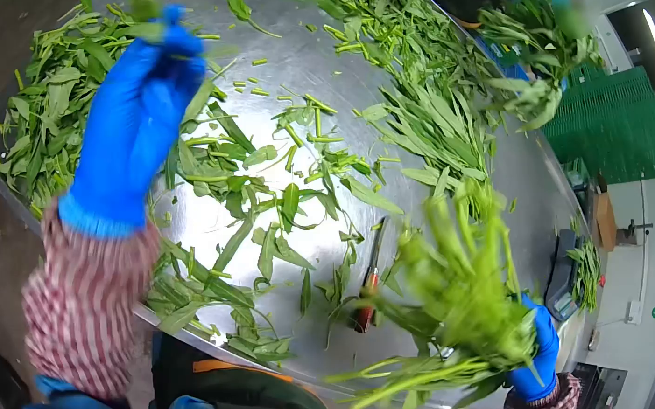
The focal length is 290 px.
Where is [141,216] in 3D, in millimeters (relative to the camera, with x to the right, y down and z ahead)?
(-132, 8, 172)

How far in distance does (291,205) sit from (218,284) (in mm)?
179

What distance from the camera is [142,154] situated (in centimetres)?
16.2

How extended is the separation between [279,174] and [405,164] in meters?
0.289

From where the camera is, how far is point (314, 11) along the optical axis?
56.0cm

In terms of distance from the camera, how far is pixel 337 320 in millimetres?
502

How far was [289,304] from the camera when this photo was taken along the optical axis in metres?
0.473

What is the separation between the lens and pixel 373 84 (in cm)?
60.7

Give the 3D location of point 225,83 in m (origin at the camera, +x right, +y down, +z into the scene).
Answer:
(-0.187, -0.223, 0.469)

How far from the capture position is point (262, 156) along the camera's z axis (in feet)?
1.558

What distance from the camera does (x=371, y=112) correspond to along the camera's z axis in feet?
1.950

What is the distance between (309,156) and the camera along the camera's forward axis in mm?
518

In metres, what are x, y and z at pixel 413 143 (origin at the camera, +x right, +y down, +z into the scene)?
(0.195, -0.140, 0.621)

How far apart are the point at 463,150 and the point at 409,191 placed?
186 mm

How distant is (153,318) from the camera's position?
0.352 metres

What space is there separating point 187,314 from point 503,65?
3.341 m

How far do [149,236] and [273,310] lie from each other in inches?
11.91
